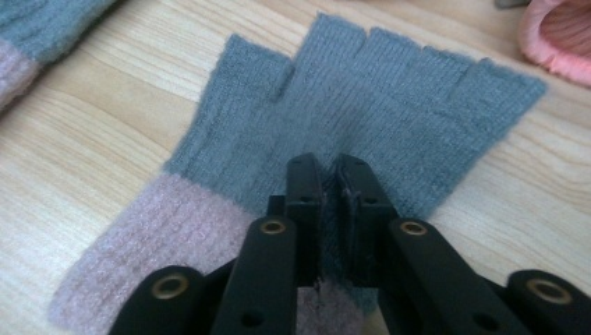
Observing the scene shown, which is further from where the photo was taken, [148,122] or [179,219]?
[148,122]

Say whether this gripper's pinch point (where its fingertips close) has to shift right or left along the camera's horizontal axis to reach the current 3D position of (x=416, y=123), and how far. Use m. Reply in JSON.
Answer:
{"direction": "right", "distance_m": 0.034}

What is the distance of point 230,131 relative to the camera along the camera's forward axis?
107 mm

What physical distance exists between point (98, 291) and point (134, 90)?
81mm

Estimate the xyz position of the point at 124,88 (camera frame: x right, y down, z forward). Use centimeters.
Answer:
(-7.4, -3.4, 13.2)

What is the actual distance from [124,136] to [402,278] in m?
0.117

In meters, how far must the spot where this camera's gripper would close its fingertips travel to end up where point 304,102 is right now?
0.031

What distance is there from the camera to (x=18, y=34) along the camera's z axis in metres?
0.126

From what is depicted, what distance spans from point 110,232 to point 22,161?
0.161 ft

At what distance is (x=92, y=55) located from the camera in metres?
0.137

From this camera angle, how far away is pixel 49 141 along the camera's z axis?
0.123 metres

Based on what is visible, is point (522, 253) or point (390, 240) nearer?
point (390, 240)

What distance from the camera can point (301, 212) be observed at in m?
0.074

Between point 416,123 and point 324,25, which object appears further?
point 324,25

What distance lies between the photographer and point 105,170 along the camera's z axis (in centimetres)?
11.9

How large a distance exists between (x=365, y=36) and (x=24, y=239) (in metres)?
0.155

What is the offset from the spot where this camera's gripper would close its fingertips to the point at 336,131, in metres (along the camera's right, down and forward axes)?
(0.006, -0.019, -0.004)

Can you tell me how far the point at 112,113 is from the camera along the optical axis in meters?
0.127

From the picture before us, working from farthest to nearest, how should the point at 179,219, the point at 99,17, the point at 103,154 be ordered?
the point at 99,17
the point at 103,154
the point at 179,219

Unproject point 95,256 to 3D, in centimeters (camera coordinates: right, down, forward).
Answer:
(-7.1, 3.2, 10.7)

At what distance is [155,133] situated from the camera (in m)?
0.125

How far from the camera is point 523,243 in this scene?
113 millimetres

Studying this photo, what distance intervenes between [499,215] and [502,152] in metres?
0.027

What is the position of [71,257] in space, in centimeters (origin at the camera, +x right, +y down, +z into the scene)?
(-8.0, 3.2, 10.8)

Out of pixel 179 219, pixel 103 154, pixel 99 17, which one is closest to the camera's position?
pixel 179 219

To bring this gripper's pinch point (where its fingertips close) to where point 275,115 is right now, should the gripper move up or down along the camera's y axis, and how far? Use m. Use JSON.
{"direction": "up", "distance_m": 0.026}
